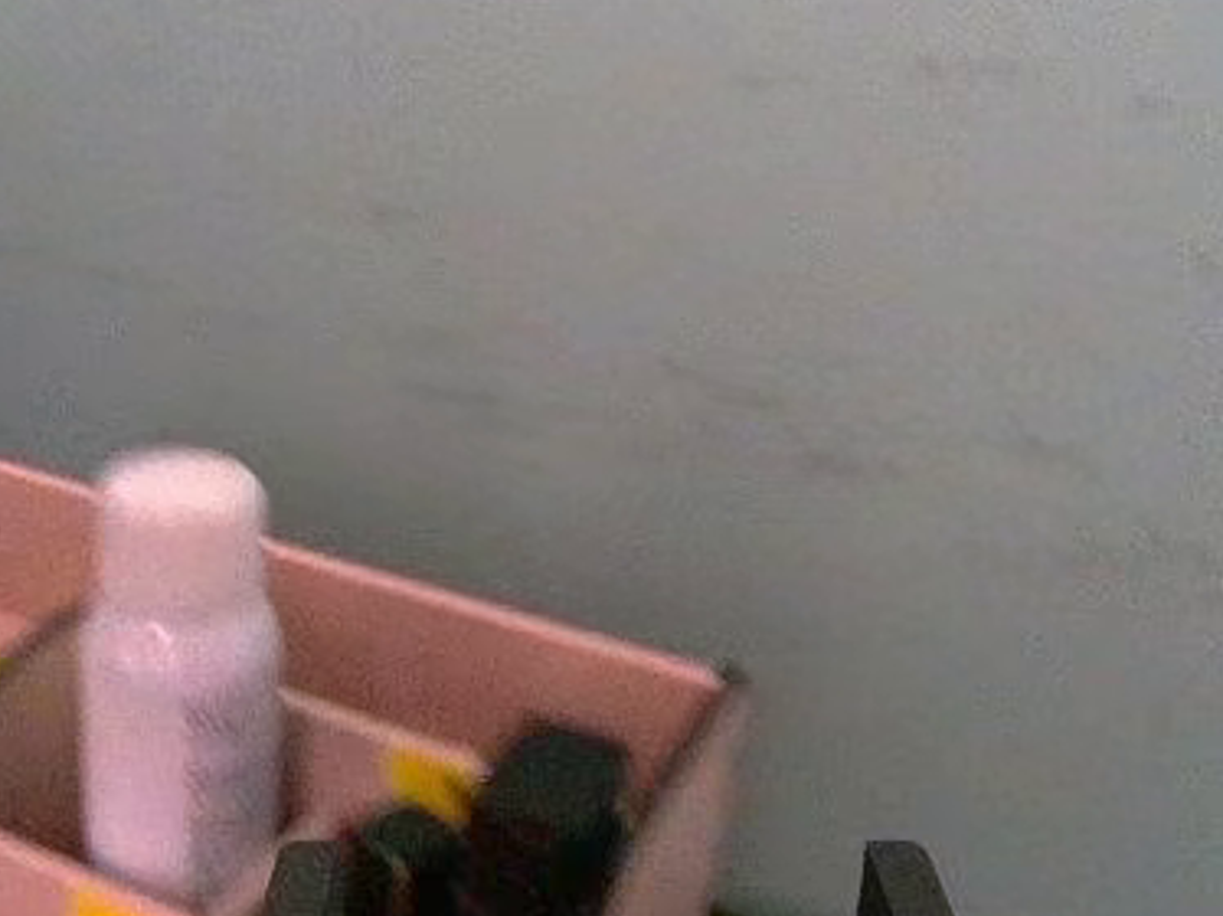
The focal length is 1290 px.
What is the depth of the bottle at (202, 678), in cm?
28.3
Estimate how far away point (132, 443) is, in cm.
51.3
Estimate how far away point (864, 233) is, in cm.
38.0
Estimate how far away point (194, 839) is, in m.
0.287
